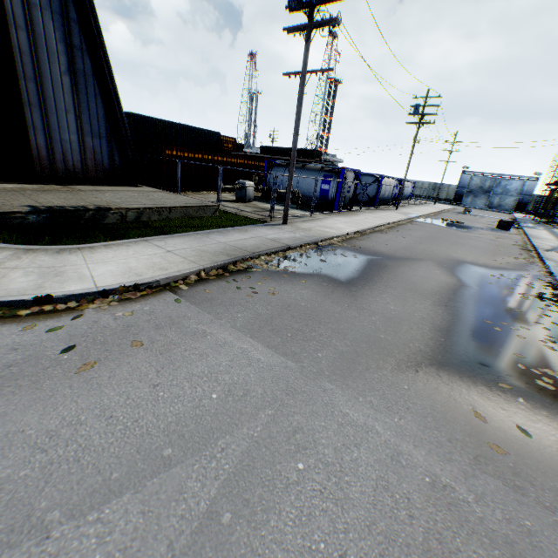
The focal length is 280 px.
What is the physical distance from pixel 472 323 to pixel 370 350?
3.07 m

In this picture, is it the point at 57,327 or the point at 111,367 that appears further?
the point at 57,327

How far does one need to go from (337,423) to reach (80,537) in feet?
8.00

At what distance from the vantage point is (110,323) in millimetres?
4520

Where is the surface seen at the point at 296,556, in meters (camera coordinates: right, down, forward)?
(0.13, 2.05, 2.06)

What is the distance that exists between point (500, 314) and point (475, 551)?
6.05 m

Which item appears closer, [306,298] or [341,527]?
[341,527]

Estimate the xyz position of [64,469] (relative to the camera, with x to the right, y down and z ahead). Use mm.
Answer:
(-1861, 1656, 2426)

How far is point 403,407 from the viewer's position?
356cm

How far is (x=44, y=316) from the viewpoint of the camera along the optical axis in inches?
176

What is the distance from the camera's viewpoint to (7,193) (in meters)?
9.83

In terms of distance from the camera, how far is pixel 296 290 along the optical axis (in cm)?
661

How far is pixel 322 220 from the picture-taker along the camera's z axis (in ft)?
51.7

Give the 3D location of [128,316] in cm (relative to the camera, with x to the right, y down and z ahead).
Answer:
(-256, 65, 475)

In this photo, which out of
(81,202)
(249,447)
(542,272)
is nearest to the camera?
(249,447)

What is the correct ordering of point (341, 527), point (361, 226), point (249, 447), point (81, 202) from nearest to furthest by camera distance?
point (341, 527) < point (249, 447) < point (81, 202) < point (361, 226)

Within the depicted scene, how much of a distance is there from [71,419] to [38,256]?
16.4 feet

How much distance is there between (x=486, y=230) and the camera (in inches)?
864

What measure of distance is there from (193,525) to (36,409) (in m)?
2.11

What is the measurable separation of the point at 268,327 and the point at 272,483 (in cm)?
263

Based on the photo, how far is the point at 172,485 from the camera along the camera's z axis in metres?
2.41

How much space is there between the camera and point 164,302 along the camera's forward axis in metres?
5.36

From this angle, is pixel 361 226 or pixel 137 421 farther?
pixel 361 226
